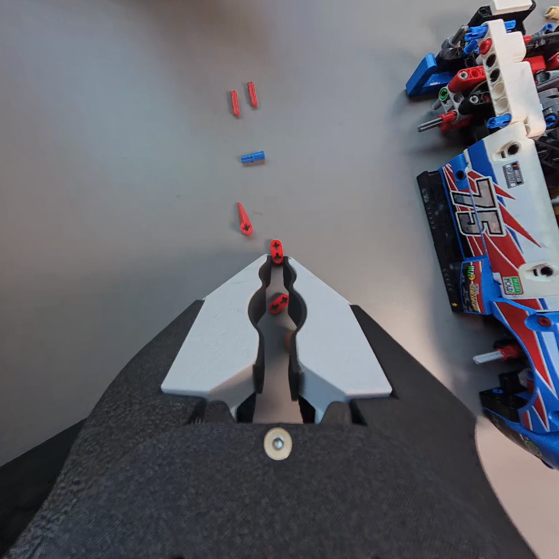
[request] Distance of pixel [120, 81] from the lens? (Unit: meters) Roughly is fine.
[reply] The estimated depth of pixel [120, 81] from the camera is 0.15m.
[request] Need depth of the grey table near [121, 181] from the camera. (Unit: meters) Roughly is fine.
[reply] The camera is separated from the grey table near [121, 181] by 0.15m.
[request] Depth reading at pixel [316, 132]? (Unit: meters) Roughly is fine.
[reply] The photo places pixel [316, 132] at a depth of 0.16m.
[request] Now determine: pixel [125, 287] or pixel [530, 227], which is farther from the camera?
[reply] Given pixel [125, 287] and pixel [530, 227], the farther one from the lens is pixel [125, 287].
